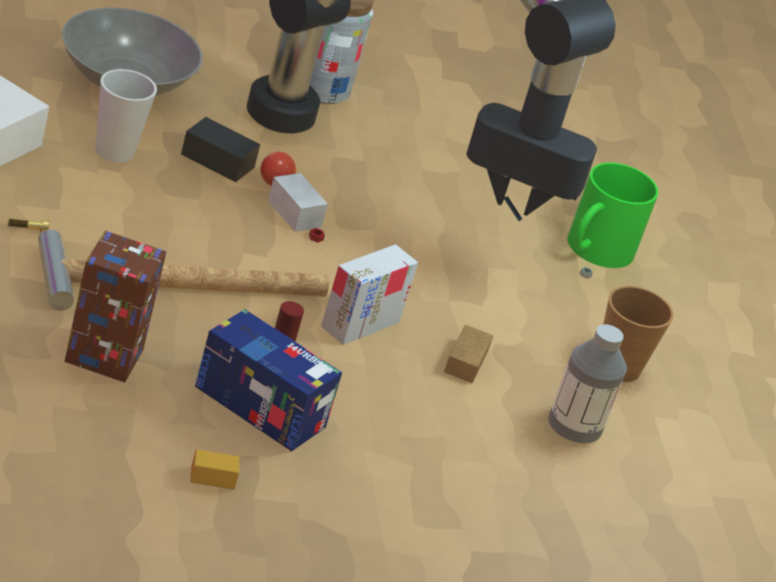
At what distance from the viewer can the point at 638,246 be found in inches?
112.64

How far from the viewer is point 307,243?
2.736 m

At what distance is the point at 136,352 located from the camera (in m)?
2.453

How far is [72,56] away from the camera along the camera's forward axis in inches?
112.18

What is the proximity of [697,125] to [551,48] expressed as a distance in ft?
2.287

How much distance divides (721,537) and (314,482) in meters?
0.442

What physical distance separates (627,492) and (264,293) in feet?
1.521

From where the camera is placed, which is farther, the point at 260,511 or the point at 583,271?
the point at 583,271

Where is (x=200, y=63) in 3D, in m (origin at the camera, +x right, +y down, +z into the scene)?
(-0.231, -0.281, 2.905)

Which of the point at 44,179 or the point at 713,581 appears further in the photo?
the point at 44,179

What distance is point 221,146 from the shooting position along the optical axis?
2.792m

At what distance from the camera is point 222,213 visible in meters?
2.742

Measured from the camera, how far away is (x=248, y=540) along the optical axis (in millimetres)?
2303

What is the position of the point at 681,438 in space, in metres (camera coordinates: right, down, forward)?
(0.326, 0.164, 2.611)

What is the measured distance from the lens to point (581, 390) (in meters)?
2.521

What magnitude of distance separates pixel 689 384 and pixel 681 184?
43.3 centimetres

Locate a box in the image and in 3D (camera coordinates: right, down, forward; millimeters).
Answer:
[267,379], at (-123, 91, 2407)

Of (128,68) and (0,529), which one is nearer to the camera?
(0,529)
